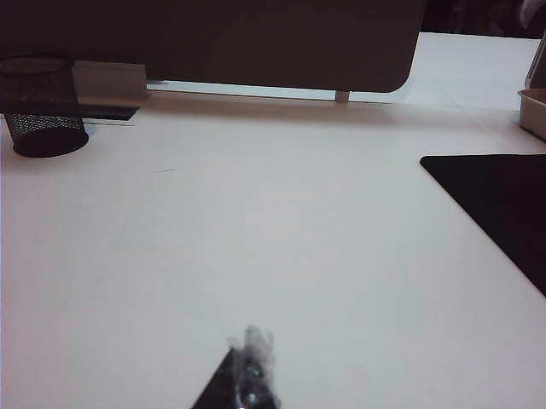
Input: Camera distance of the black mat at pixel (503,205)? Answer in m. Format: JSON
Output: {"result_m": 0.415}
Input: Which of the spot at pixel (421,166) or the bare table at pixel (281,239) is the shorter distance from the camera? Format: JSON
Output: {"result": "bare table at pixel (281,239)"}
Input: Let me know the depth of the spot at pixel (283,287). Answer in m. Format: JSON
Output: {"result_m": 0.301}
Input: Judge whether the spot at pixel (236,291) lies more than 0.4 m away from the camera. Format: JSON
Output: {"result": false}
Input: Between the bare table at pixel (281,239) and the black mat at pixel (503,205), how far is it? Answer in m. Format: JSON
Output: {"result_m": 0.247}
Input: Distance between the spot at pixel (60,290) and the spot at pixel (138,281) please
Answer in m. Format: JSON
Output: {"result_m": 0.055}
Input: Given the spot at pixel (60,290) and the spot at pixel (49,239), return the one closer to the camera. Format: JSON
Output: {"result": "spot at pixel (60,290)"}
